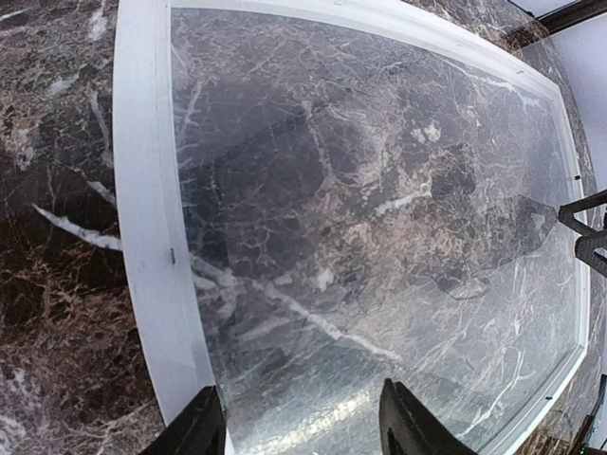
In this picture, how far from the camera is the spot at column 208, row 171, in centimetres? About 11.5 centimetres.
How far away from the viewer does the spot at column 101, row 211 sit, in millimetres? About 98 millimetres.
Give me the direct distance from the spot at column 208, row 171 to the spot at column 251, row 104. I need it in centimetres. Somewhere around 3.3 centimetres.
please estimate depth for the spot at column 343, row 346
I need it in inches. I'd estimate 5.3 inches.
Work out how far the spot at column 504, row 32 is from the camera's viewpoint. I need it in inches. Somewhere near 9.8 inches.
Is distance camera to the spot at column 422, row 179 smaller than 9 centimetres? no
